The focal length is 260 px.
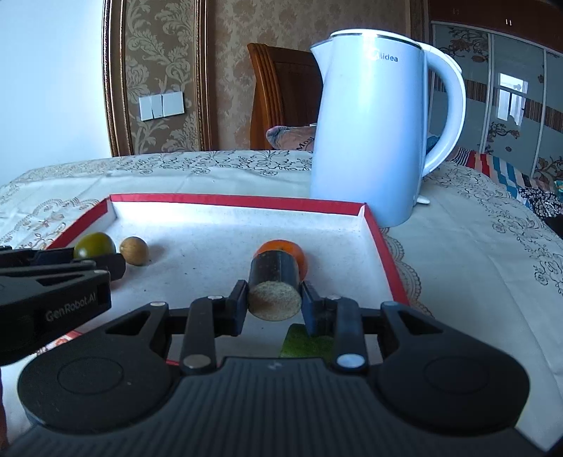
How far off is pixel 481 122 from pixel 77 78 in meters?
3.725

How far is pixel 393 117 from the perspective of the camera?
0.256 metres

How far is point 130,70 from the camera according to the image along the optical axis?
2.357 feet

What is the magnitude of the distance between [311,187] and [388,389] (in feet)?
1.088

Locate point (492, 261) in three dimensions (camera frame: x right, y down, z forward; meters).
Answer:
(0.265, 0.048, 0.233)

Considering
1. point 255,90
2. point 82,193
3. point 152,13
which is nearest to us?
point 82,193

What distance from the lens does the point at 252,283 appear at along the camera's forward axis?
134mm

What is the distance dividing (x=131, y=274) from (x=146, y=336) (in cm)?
18.8

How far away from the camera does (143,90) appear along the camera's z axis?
31.07 inches

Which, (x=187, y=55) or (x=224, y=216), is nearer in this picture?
(x=224, y=216)

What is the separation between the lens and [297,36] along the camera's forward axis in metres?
1.165

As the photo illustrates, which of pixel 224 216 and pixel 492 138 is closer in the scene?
pixel 224 216

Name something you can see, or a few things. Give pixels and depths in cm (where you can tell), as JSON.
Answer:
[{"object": "orange mandarin", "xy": [283, 248]}, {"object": "pale blue electric kettle", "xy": [369, 134], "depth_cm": 27.1}, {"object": "small tan round fruit", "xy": [134, 250], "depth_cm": 22.3}]

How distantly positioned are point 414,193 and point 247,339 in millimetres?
275

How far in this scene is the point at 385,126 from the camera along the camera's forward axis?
0.263 m

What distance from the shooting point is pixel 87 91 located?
67.2cm

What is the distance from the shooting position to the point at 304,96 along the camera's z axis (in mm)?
1208

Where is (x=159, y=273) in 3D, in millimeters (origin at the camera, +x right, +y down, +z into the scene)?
(-107, 48, 226)
